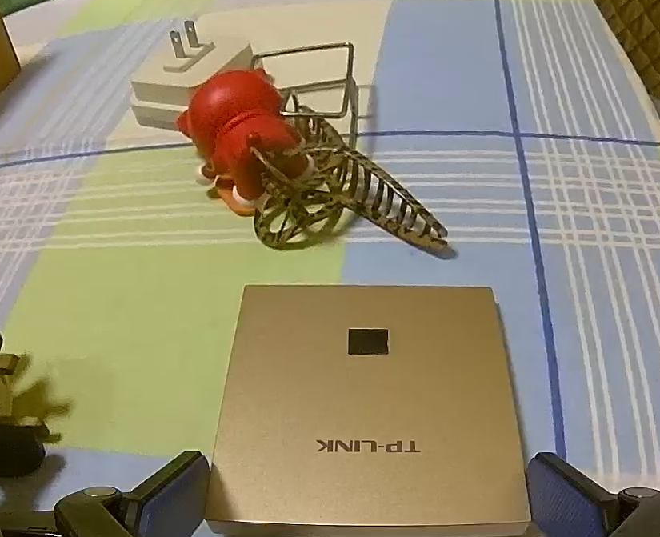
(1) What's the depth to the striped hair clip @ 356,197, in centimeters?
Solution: Estimated at 24.5cm.
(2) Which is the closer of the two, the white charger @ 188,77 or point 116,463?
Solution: Point 116,463, by the look of it.
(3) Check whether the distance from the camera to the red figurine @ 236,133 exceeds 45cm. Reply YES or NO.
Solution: NO
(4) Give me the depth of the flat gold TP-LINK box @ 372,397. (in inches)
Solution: Somewhere near 6.1in.
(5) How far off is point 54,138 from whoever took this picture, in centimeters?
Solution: Somewhere near 33.7cm.
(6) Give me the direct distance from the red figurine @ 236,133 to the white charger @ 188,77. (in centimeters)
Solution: The distance is about 7.6cm.
